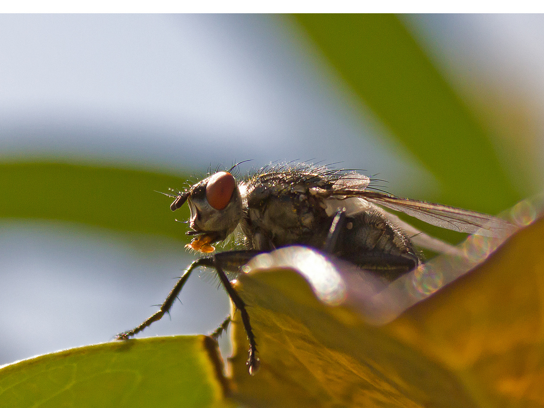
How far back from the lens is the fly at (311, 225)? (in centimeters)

2.5 centimeters

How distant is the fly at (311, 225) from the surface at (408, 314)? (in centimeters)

1.2 centimeters

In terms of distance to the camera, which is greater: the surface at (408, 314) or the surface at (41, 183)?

the surface at (41, 183)

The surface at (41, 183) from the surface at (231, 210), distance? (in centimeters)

1.4 centimeters

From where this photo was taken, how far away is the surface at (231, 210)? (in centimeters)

2.5 centimeters

